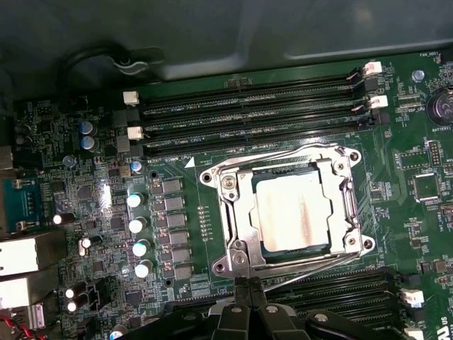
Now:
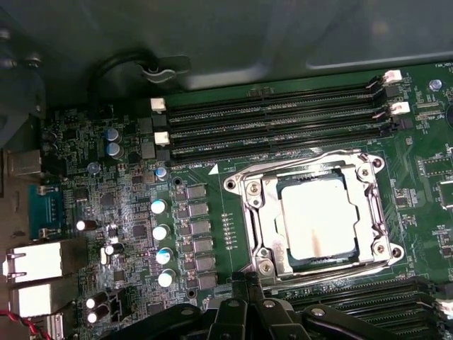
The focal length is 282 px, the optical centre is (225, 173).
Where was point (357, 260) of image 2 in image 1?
[328, 252]
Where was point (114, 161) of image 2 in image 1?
[90, 154]
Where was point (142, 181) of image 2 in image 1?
[119, 174]
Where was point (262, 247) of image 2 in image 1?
[237, 239]
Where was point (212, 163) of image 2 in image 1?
[189, 156]
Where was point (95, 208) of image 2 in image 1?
[72, 201]
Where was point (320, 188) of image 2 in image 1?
[295, 181]
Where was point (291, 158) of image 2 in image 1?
[268, 151]
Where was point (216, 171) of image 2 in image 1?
[192, 164]
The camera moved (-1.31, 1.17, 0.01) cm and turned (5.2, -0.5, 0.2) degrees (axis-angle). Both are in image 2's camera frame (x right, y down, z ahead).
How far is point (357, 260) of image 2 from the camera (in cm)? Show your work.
In image 1: (328, 252)
Lens distortion: small
Corrected for the turn = (328, 252) rotated by (-5.2, 0.5, -0.2) degrees = (334, 280)
Parallax in x = 334 - 357 = -23 px
Pixels from centre = 334 - 225 = 109 px
Depth = (focal length * move right - pixels from centre * move ahead) / parallax = (282 * (-1.31) - 109 * 0.01) / (-23) = (-369.42 - 1.09) / (-23) = -370.51 / (-23) = 16.1 cm
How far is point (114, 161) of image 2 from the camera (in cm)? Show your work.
In image 1: (90, 154)
Lens distortion: small
Corrected for the turn = (90, 154) rotated by (-5.2, 0.5, -0.2) degrees = (93, 180)
Parallax in x = 93 - 114 = -21 px
Pixels from centre = 93 - 225 = -132 px
Depth = (focal length * move right - pixels from centre * move ahead) / parallax = (282 * (-1.31) - (-132) * 0.01) / (-21) = (-369.42 - (-1.32)) / (-21) = -368.1 / (-21) = 17.5 cm
